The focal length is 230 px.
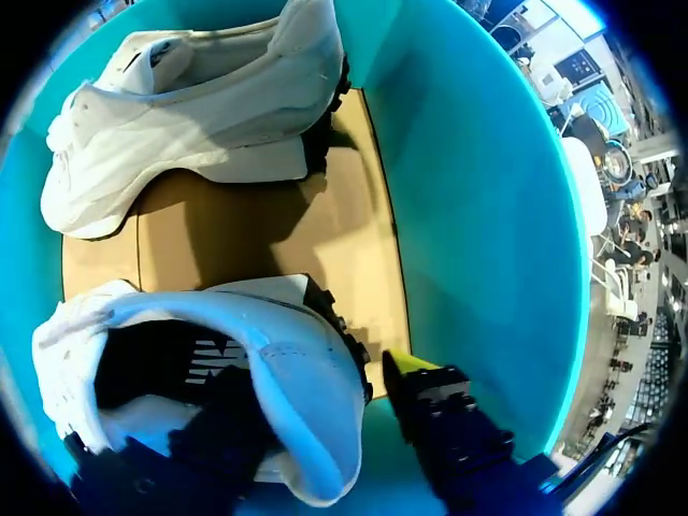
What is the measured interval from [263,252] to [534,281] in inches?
6.13

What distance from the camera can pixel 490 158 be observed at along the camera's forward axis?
74 millimetres

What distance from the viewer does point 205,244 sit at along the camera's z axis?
143 mm

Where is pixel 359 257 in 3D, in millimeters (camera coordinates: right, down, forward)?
(13, -4, 165)

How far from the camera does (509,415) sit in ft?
0.223

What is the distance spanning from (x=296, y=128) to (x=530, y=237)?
0.417 ft

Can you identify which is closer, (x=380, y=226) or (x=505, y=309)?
(x=505, y=309)

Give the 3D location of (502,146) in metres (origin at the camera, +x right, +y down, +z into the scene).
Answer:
(0.065, -0.047, 0.066)

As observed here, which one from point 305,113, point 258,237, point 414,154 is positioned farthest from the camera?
point 258,237

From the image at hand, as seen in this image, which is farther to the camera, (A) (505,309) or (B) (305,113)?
(B) (305,113)

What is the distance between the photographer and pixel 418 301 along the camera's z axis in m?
0.152

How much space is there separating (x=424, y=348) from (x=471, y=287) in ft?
0.229

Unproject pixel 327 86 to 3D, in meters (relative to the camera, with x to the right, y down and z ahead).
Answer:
(-0.008, -0.091, 0.090)

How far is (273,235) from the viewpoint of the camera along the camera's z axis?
0.504 feet

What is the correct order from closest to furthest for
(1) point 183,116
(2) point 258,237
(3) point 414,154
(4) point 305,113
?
(1) point 183,116 < (4) point 305,113 < (3) point 414,154 < (2) point 258,237

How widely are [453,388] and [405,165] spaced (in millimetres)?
135

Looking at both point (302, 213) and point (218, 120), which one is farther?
point (302, 213)

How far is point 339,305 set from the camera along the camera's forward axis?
0.522 feet

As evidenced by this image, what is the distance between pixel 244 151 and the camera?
118 mm

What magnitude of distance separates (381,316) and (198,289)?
0.136 meters

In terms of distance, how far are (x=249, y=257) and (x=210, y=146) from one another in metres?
0.080

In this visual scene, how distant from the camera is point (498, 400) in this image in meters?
0.077

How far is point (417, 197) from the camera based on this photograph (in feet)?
0.446
